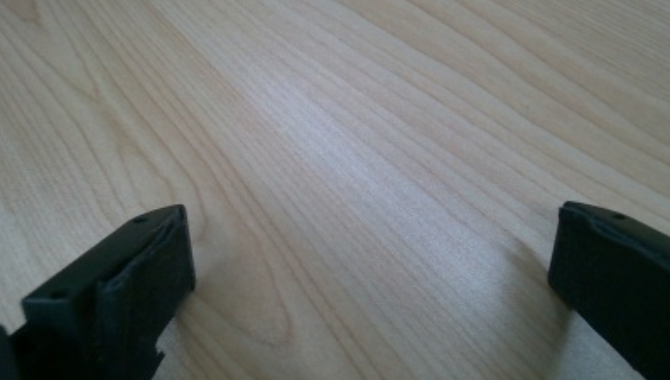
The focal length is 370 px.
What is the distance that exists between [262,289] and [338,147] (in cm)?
4.8

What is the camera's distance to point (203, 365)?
87mm

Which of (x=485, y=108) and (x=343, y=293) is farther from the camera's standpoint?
(x=485, y=108)

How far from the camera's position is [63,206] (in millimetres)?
106

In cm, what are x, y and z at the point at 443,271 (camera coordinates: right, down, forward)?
(2.8, 2.1, 9.6)

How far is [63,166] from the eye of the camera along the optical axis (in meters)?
0.112

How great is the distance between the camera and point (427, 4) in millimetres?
145

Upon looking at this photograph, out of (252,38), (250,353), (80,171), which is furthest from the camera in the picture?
(252,38)

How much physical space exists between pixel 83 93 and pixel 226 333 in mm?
97

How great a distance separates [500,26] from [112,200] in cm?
14.8

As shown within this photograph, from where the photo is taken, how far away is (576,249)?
0.076 meters

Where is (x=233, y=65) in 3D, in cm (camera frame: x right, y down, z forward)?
(-3.6, -4.4, 13.0)

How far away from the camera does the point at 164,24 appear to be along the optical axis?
140 mm

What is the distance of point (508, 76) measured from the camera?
0.127 metres

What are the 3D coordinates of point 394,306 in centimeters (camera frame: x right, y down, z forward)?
(1.5, 2.9, 9.2)

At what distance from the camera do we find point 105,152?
114 mm

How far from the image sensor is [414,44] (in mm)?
135

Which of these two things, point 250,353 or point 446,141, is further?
point 446,141

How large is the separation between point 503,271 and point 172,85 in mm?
119

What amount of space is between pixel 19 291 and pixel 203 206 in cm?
5.0

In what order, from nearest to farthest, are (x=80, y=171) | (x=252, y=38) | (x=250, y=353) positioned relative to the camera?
(x=250, y=353), (x=80, y=171), (x=252, y=38)

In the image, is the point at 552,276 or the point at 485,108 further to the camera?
the point at 485,108
